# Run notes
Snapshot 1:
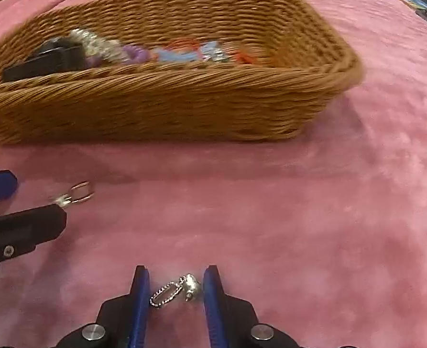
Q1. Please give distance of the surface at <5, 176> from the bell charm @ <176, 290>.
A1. 12.5 cm

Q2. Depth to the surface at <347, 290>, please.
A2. 11.8 cm

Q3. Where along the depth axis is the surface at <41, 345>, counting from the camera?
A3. 9.6 cm

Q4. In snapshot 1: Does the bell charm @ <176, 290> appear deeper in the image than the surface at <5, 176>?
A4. no

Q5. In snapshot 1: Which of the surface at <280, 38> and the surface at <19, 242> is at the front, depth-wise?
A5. the surface at <19, 242>

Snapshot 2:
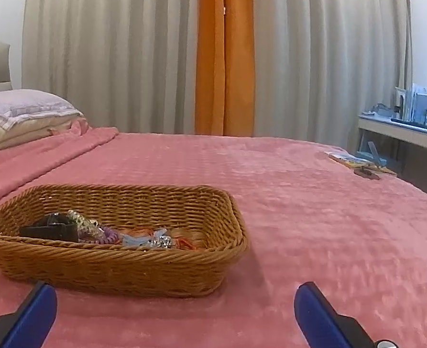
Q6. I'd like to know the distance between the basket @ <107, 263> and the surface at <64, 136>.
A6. 104.1 cm

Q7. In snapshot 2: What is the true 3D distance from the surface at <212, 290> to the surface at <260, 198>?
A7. 28.7 cm

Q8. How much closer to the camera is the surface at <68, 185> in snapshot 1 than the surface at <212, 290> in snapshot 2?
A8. 10.2 cm

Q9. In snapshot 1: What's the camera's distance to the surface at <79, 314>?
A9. 10.8 cm

